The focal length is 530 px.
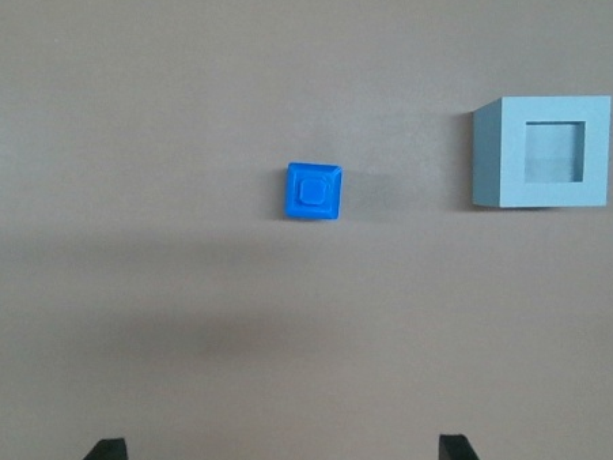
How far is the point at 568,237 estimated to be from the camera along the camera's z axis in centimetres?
51.3

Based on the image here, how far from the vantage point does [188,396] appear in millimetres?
529

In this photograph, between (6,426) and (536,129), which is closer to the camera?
(536,129)

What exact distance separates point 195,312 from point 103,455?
403 mm

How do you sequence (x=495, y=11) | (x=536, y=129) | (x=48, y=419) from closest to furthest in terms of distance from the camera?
(x=536, y=129)
(x=495, y=11)
(x=48, y=419)

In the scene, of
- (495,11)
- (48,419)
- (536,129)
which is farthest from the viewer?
(48,419)

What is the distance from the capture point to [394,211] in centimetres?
51.4

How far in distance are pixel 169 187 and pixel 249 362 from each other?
19.1cm

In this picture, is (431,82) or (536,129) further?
(431,82)

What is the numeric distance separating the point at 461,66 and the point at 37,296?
1.551ft

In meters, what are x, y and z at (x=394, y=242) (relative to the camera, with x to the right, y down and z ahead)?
(0.087, 0.013, 0.516)

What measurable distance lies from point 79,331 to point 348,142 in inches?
12.88

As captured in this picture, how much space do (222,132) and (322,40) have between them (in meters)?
0.130

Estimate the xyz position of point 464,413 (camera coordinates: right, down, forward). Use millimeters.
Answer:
(163, 188, 526)

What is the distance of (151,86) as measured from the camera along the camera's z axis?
509 millimetres

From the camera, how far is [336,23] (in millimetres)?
502

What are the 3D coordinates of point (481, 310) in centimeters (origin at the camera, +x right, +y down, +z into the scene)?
(17.7, 8.1, 51.9)

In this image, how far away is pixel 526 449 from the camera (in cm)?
52.8

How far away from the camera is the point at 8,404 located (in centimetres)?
53.2

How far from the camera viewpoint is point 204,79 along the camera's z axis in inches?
19.99

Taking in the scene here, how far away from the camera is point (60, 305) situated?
52.4 centimetres

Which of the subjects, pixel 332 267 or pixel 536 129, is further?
pixel 332 267
